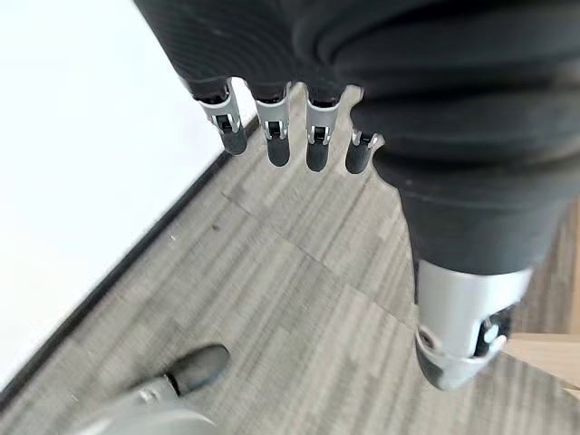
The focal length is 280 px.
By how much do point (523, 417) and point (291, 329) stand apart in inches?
24.84

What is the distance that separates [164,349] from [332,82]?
565 millimetres

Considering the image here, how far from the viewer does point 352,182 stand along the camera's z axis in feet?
2.45

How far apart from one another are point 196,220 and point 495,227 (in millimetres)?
598

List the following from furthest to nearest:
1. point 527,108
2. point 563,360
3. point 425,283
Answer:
point 563,360 → point 425,283 → point 527,108

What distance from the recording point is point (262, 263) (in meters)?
0.61

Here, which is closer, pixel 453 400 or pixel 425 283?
pixel 425 283

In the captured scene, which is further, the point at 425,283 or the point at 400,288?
the point at 400,288

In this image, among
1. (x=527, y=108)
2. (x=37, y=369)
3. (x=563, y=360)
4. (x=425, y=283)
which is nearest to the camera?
(x=527, y=108)

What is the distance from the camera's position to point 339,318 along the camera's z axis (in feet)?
2.04

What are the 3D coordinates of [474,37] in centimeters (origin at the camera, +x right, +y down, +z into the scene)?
(2.5, -2.8, 4.0)

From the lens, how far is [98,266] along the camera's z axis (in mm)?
480

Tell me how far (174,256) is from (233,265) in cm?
11.6

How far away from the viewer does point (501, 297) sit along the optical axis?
0.06 metres

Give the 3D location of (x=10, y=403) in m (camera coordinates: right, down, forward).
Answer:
(-0.447, 0.268, 0.435)

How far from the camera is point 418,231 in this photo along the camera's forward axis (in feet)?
0.21

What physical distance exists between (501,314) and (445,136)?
43mm

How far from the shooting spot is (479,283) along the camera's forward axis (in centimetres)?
6.2

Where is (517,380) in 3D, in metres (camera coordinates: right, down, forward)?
(0.563, 0.374, 0.720)

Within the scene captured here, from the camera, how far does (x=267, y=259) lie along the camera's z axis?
617 millimetres

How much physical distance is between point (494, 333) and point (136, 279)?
1.924 feet

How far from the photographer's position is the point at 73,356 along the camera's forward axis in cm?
47.6
